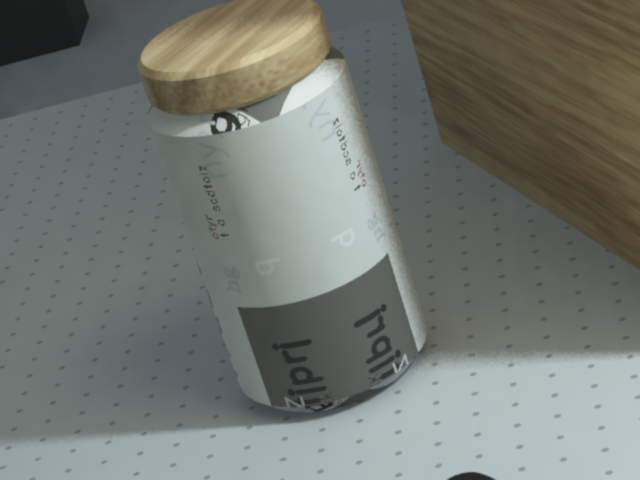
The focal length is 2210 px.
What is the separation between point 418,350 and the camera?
0.730m

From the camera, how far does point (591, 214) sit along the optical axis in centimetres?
77.0

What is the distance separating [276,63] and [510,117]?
0.156m

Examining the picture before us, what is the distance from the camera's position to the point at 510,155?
823 mm

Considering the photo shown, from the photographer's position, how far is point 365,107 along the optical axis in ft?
3.116

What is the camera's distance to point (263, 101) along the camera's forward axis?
678 mm

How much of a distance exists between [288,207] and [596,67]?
0.365 ft

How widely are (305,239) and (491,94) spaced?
0.149 metres

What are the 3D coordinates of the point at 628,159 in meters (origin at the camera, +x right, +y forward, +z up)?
(0.100, 0.718, 0.026)

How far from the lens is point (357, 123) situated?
0.701 metres

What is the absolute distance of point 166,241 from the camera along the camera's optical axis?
0.884 m

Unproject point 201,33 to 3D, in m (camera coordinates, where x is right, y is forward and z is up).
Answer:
(-0.038, 0.703, 0.066)

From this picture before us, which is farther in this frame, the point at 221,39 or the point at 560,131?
the point at 560,131

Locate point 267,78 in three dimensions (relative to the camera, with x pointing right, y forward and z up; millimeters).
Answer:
(-16, 674, 49)

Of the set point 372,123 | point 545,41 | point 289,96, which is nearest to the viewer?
point 289,96

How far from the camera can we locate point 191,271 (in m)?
0.852

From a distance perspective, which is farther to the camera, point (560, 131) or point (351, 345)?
point (560, 131)

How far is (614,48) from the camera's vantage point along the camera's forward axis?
0.691 metres

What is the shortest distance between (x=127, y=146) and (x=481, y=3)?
0.254m

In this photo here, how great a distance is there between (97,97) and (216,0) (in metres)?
2.901

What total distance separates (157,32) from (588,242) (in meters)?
3.138

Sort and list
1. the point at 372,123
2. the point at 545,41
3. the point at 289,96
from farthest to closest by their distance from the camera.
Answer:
the point at 372,123 > the point at 545,41 > the point at 289,96
